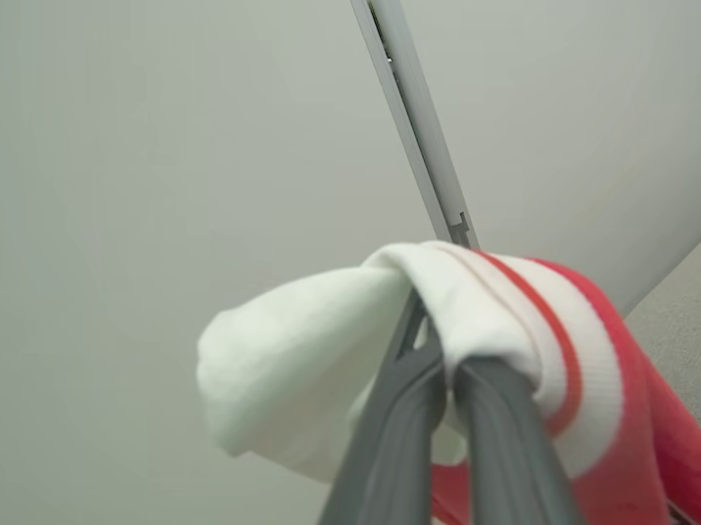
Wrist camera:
So how far away from us is the fabric at pixel column 460, row 306 in this picture, in centimetres?
8.0 centimetres
Camera-to-point column 293, row 493 range, in centimetres?
64.8 centimetres
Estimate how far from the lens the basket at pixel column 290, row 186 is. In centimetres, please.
I can't see the basket here.
Tell me if point column 465, row 377 is farther away than point column 27, row 446.
no
